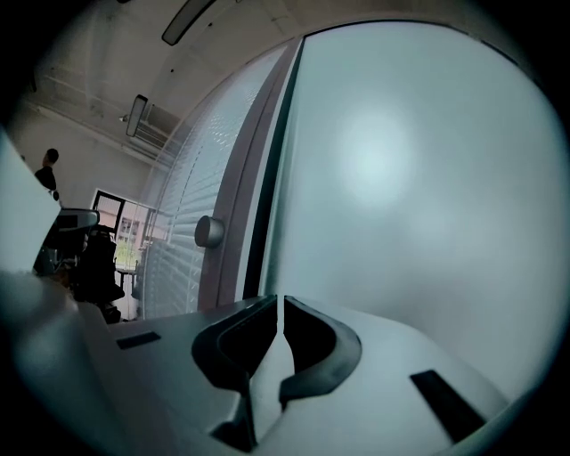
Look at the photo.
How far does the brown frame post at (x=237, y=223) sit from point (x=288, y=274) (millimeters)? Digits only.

71

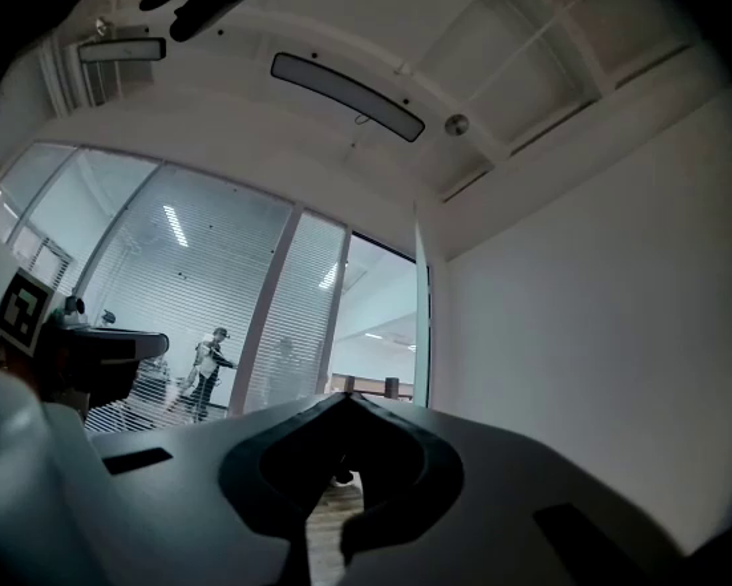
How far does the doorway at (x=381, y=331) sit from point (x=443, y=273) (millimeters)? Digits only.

1066

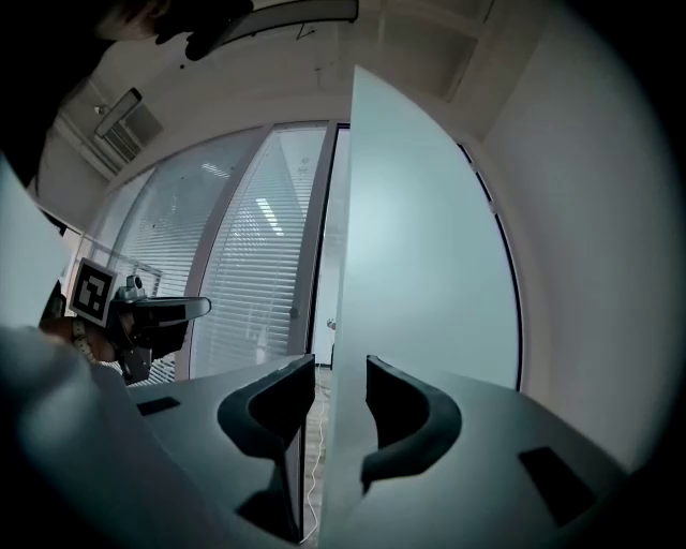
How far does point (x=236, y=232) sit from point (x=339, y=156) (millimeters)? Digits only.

644

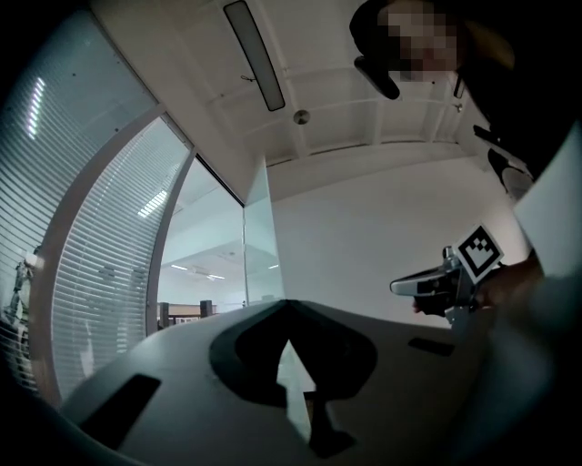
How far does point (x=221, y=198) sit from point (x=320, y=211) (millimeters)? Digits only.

2103

